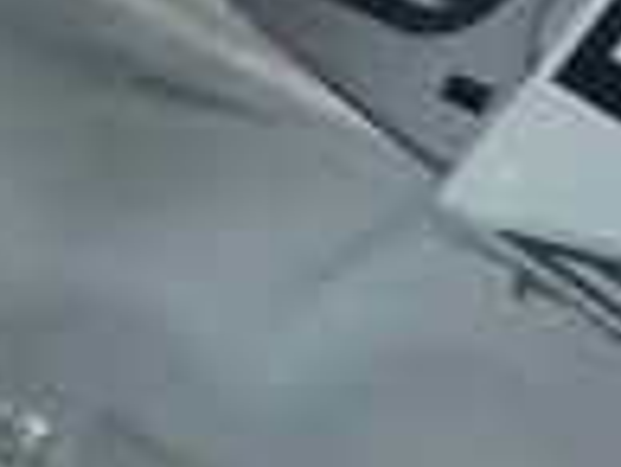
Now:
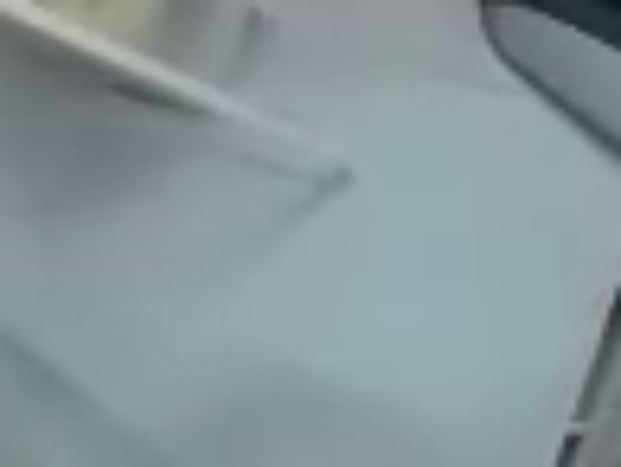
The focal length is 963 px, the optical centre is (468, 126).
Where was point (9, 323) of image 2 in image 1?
[26, 343]
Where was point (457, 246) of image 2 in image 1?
hidden
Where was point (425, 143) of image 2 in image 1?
hidden
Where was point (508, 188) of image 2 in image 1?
out of view
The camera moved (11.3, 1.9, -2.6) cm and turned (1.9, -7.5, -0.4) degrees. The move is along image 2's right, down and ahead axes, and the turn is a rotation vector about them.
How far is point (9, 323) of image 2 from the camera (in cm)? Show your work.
In image 1: (26, 343)
Lens distortion: too large to triangulate
Estimated depth ≈ 62.0 cm
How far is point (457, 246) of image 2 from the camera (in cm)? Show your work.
In image 1: hidden, so can't triangulate
Estimated depth ≈ 45.5 cm
